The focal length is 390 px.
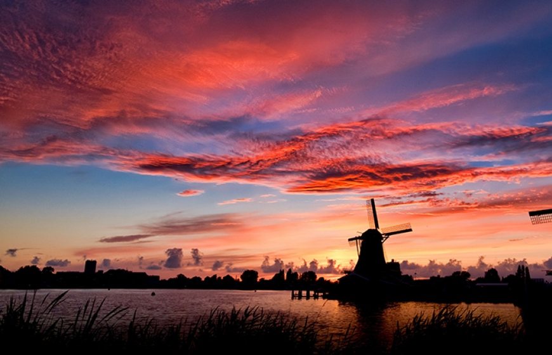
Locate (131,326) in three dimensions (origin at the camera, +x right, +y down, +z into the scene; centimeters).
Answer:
(-382, 394, 1038)

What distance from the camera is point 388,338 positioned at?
133ft

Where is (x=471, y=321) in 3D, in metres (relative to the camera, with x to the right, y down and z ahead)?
(8.68, 6.39, 17.44)

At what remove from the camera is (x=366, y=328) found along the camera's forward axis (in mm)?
50688

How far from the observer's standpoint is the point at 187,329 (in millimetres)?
46812

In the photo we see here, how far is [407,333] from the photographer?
1491 centimetres

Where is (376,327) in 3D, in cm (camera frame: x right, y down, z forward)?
(1319, 1968, 5144)

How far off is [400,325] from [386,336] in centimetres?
989

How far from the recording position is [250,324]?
13.1 metres

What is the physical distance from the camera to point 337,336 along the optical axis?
42062 millimetres

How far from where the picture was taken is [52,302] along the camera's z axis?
30.8 feet

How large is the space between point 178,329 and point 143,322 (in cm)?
5623

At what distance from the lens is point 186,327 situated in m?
49.9

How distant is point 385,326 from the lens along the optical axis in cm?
5188
